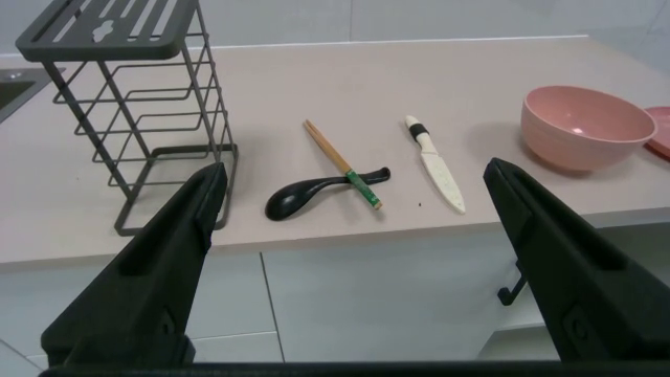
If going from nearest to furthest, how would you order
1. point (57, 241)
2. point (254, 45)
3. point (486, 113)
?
1. point (57, 241)
2. point (486, 113)
3. point (254, 45)

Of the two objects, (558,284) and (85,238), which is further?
(85,238)

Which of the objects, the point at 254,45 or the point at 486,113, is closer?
the point at 486,113

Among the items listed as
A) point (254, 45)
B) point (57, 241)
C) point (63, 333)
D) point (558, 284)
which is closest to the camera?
point (63, 333)

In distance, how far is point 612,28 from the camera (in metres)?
0.89

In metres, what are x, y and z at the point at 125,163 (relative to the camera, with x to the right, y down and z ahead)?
(-0.280, -0.037, 0.460)

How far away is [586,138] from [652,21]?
83.5 cm

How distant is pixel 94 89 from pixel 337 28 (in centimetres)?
51.3

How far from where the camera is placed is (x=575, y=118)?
19.70 inches

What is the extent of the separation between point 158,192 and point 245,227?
0.427ft

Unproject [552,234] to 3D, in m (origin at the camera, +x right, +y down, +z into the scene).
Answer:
(0.058, 0.011, 0.091)

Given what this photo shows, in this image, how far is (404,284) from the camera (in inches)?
18.57

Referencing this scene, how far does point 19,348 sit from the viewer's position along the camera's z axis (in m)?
0.49

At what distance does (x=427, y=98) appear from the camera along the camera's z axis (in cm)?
61.3

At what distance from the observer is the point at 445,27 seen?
82.6 cm

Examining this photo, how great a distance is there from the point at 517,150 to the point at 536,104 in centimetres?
7.0

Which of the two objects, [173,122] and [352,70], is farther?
[352,70]

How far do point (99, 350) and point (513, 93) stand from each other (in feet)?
2.34

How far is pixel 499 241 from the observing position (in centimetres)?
43.0

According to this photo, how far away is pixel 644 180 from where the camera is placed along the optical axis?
446 millimetres

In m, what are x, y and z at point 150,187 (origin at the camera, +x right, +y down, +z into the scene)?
(-0.227, -0.004, 0.424)

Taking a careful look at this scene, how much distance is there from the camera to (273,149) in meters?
0.49
